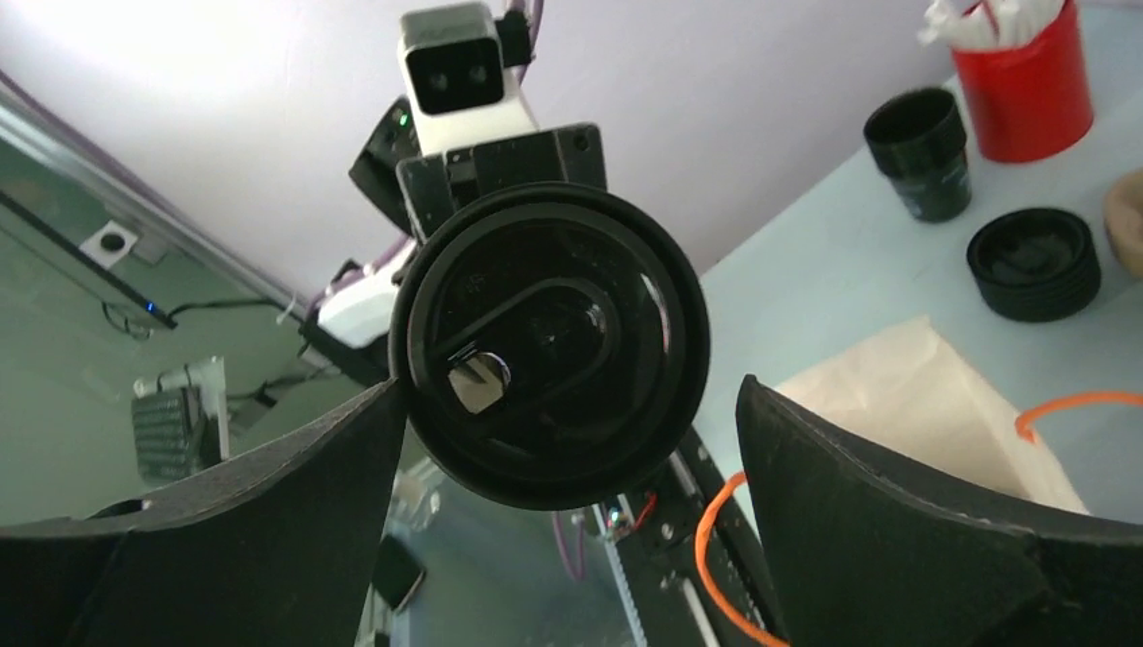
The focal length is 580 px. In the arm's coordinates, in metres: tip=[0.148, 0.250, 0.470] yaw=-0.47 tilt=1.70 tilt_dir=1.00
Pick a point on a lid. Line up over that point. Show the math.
Lid: pixel (550, 363)
Going straight down, the gripper lands at: (571, 390)
Error right in the picture ≈ -0.002 m
Error up in the picture ≈ 0.006 m
Picture right, in the arm's axes = (cos(yaw), sin(yaw)) = (cos(-0.47), sin(-0.47)) = (0.892, -0.453)
Picture up, in the arm's axes = (-sin(yaw), cos(yaw)) = (0.453, 0.892)
Move = error right · picture right + error up · picture up = -0.002 · (0.892, -0.453) + 0.006 · (0.453, 0.892) = (0.001, 0.006) m
Target = tip + move = (0.148, 0.250) + (0.001, 0.006) = (0.149, 0.256) m
Length of the move = √(0.001² + 0.006²) = 0.006 m
Already lined up (within 0.02 m)? 0.006 < 0.02, so yes
